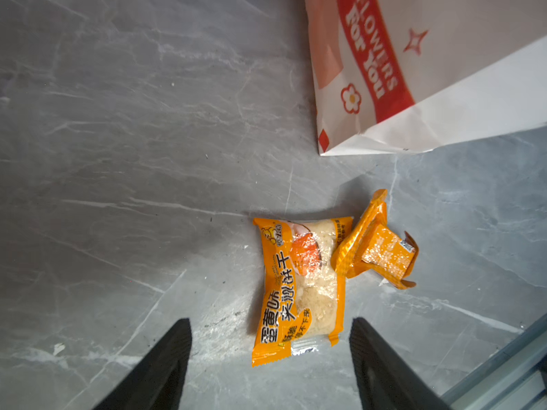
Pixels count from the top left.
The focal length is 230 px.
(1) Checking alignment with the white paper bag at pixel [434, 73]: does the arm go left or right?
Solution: right
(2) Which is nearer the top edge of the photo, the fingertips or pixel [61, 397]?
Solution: the fingertips
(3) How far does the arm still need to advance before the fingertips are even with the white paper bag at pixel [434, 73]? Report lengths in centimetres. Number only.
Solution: 3.4
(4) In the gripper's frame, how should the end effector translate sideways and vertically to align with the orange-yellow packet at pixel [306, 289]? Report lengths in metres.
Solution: right by 0.026 / down by 0.039
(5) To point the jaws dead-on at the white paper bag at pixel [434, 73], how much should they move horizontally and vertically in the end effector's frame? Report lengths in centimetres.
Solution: right by 6.2 / up by 8.9
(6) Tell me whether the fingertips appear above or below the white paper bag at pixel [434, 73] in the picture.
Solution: below
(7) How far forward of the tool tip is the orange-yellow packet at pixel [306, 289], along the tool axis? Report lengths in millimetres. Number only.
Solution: 59
